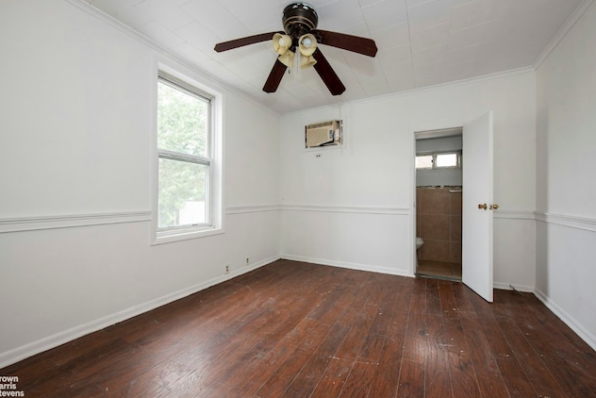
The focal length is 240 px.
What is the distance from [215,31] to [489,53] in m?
2.65

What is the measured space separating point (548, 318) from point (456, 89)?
8.53 feet

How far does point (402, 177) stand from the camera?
11.0 feet

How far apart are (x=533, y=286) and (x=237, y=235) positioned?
3.56 m

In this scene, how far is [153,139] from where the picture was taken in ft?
7.68

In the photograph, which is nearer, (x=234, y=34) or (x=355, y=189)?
(x=234, y=34)

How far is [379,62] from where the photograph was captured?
2600 millimetres

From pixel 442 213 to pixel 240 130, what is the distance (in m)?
3.61

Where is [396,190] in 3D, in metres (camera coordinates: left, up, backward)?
(-1.37, 0.12, -3.40)

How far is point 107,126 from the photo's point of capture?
2.02 meters

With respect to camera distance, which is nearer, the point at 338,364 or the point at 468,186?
the point at 338,364

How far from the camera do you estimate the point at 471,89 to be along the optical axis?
9.82 feet

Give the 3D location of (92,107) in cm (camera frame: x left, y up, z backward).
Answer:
(164, 73, -194)

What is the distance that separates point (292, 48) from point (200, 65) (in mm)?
1327

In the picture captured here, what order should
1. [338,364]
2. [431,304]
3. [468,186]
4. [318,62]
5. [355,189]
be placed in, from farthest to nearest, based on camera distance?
[355,189]
[468,186]
[431,304]
[318,62]
[338,364]

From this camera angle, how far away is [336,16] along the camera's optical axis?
6.32 ft

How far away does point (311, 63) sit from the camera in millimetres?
1873

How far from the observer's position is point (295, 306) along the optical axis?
7.91ft

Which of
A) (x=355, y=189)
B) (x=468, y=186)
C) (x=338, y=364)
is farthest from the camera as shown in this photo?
(x=355, y=189)

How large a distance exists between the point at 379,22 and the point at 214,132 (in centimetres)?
216

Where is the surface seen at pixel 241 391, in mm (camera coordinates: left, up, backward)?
(310, -1069, -1351)

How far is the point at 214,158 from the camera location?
3.13 meters

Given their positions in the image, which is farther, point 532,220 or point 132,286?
point 532,220
